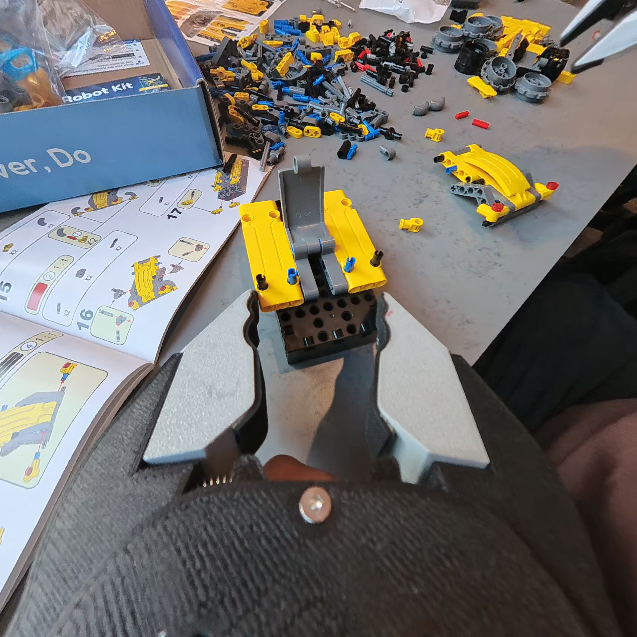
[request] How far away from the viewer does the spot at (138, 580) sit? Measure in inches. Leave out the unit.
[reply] 1.6
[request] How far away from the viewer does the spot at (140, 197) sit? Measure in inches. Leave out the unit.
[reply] 7.8
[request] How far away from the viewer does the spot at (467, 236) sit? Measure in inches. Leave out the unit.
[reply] 8.3
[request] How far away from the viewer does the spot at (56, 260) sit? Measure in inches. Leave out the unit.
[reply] 6.4
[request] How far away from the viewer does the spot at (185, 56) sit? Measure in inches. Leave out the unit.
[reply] 7.1
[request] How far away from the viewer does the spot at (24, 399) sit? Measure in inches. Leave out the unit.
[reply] 4.8
